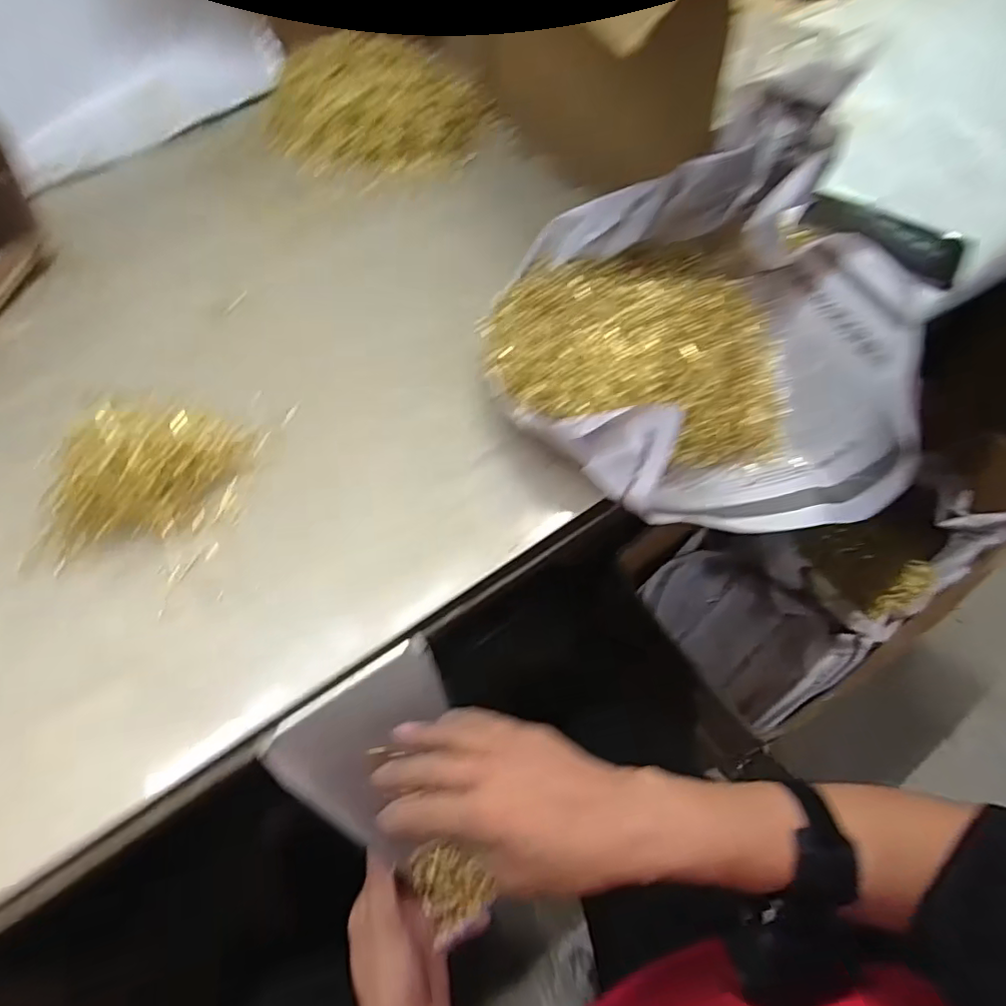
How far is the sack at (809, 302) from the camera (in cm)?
45.8
